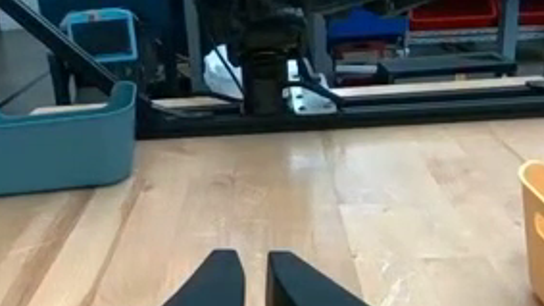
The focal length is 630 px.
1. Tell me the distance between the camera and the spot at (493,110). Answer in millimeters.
761mm
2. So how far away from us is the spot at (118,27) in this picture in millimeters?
2580mm
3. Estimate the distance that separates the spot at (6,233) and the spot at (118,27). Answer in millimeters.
2173mm
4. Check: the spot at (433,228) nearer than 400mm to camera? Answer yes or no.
No
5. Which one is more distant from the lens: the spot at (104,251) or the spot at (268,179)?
The spot at (268,179)
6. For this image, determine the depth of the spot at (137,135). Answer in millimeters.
763mm
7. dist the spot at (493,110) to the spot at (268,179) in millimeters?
300mm
